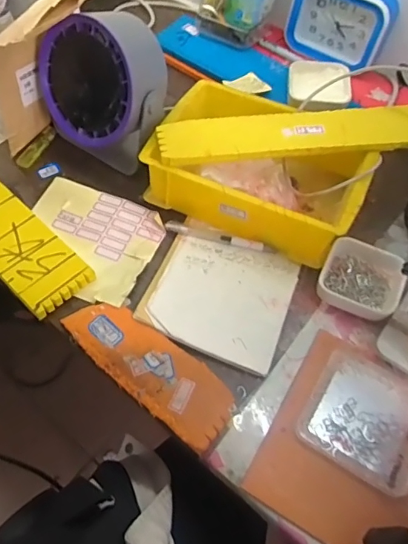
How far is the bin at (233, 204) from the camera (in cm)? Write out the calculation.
Opposite edges: (153, 133), (357, 215)
Real size ≈ 26.9 cm
Apparent size = √((357 - 153)² + (215 - 133)²) = 220 px
Focal length ≈ 480 px
Distance = focal length × real size / apparent size = 480 × 26.9 / 220 = 58.7 cm
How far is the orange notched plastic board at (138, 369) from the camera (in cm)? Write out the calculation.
Opposite edges: (81, 309), (224, 429)
Real size ≈ 19.1 cm
Apparent size = √((224 - 81)² + (429 - 309)²) = 187 px
Distance = focal length × real size / apparent size = 480 × 19.1 / 187 = 49.0 cm
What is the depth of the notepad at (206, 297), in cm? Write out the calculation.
Opposite edges: (154, 275), (283, 325)
Real size ≈ 15.4 cm
Apparent size = √((283 - 154)² + (325 - 275)²) = 138 px
Distance = focal length × real size / apparent size = 480 × 15.4 / 138 = 53.6 cm
